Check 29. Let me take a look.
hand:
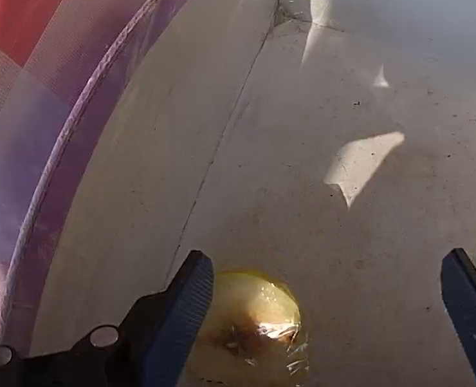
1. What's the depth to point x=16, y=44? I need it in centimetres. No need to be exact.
9 cm
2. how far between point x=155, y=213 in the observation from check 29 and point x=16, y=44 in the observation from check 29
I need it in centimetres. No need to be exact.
10 cm
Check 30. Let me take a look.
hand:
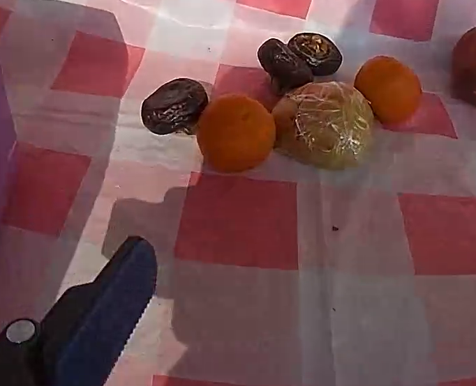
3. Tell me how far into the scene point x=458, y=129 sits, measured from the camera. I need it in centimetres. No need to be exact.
27 cm
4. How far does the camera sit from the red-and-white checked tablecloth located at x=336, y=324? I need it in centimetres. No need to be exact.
17 cm
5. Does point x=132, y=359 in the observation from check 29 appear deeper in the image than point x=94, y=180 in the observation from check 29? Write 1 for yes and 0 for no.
0
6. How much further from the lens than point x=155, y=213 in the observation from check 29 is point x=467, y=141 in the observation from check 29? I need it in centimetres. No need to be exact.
5 cm
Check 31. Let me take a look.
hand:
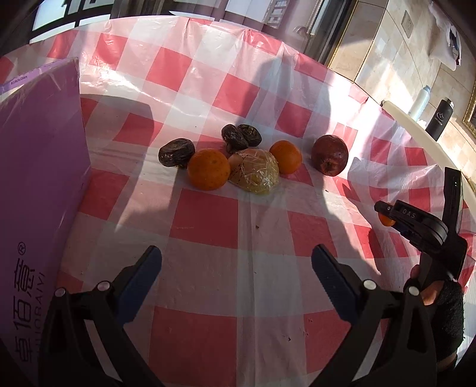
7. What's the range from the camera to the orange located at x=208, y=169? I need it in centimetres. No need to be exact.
16 cm
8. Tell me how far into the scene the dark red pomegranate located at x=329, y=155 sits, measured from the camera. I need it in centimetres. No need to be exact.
25 cm
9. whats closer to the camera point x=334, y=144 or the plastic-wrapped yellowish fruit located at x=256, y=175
The plastic-wrapped yellowish fruit located at x=256, y=175
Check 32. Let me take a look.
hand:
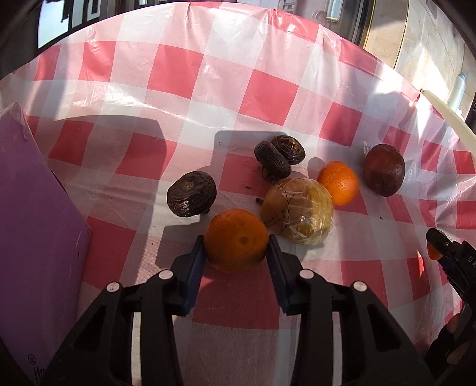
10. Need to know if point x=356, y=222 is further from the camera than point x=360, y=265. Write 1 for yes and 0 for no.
1
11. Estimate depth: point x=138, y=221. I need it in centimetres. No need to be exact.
13 cm
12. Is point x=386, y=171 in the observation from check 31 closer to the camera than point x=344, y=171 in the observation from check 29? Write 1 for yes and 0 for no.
0
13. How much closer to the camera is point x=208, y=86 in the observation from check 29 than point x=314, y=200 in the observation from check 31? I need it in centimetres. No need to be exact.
4 cm
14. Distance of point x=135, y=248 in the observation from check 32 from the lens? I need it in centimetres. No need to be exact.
12 cm
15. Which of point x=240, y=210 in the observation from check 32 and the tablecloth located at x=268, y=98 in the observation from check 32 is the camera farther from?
The tablecloth located at x=268, y=98 in the observation from check 32
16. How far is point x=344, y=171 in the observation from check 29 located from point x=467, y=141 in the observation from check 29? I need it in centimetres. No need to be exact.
9 cm
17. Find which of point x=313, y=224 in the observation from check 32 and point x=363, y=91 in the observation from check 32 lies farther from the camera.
Point x=363, y=91 in the observation from check 32
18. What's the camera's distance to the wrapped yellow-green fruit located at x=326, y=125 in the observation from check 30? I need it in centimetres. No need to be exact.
22 cm
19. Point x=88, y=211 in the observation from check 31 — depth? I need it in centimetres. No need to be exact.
12 cm
